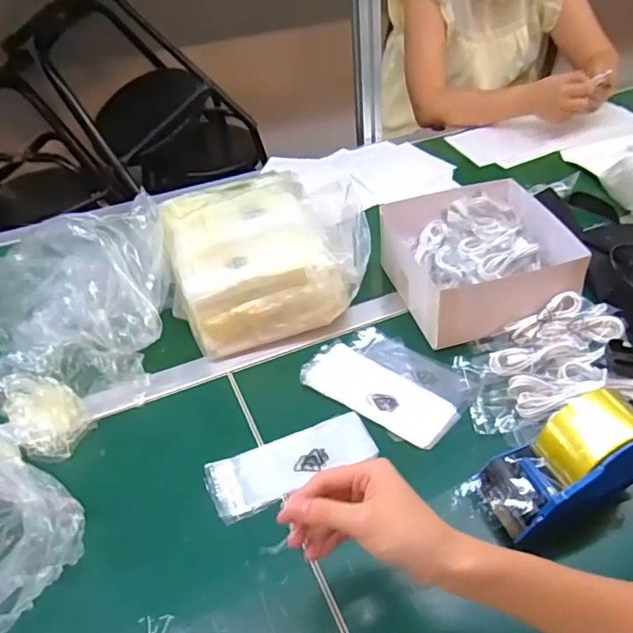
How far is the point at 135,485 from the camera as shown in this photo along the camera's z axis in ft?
1.832

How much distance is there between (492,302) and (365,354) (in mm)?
168

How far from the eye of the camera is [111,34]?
5.668 ft

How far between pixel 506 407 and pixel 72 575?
47.1 centimetres

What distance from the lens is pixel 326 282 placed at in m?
0.659

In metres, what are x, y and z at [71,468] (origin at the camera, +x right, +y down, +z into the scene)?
(-0.260, 0.168, 0.590)

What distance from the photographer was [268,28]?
165.8cm

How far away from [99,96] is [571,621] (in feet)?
6.059

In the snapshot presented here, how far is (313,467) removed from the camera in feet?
1.805

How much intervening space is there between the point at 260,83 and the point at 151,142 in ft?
1.473

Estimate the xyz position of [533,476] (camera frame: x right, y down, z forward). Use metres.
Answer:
(0.196, 0.145, 0.447)

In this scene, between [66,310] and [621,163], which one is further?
[621,163]

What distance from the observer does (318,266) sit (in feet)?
2.114

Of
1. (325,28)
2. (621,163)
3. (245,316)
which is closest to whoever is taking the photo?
(245,316)

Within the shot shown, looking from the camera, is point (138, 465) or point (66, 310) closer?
point (138, 465)

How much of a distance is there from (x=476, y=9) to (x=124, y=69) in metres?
1.026

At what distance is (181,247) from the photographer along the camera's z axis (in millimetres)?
699

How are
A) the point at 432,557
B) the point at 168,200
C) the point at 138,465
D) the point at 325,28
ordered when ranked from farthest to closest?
the point at 325,28 > the point at 168,200 > the point at 138,465 > the point at 432,557

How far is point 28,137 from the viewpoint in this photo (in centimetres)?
168.2

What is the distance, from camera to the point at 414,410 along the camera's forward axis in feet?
1.925

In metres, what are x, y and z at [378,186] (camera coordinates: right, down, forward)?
(0.117, -0.219, 0.996)

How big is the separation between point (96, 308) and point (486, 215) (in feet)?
1.630

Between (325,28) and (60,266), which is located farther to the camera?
(325,28)
